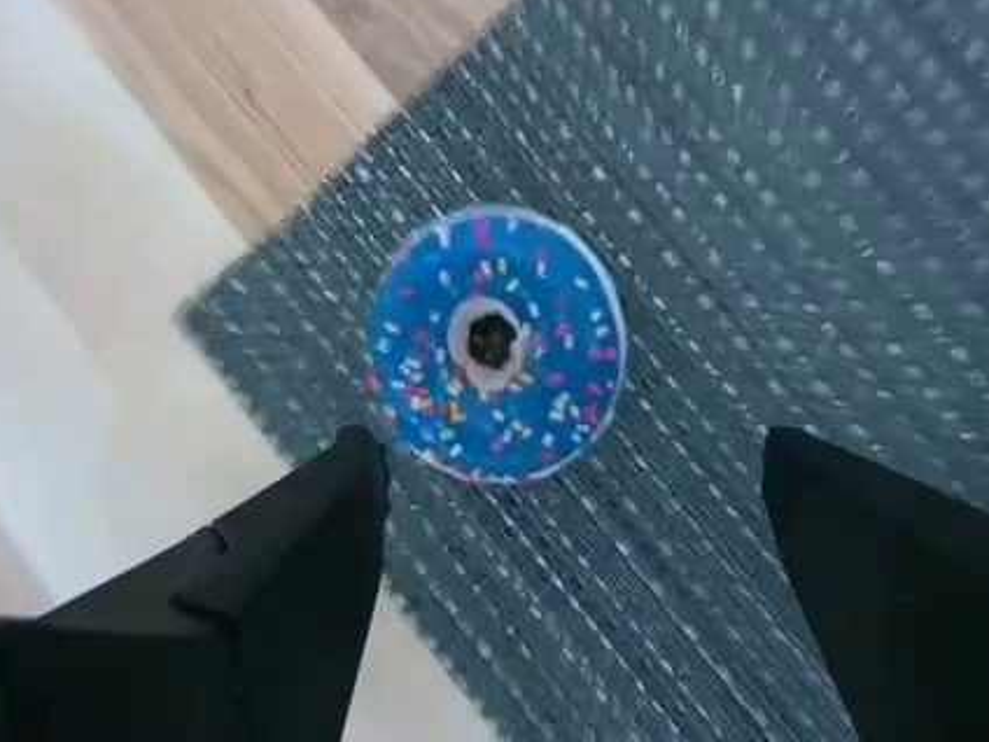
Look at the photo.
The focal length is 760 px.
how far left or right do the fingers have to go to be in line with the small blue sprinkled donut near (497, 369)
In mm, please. 12 millimetres to the left
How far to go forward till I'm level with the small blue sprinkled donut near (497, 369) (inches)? roughly 1.2 inches
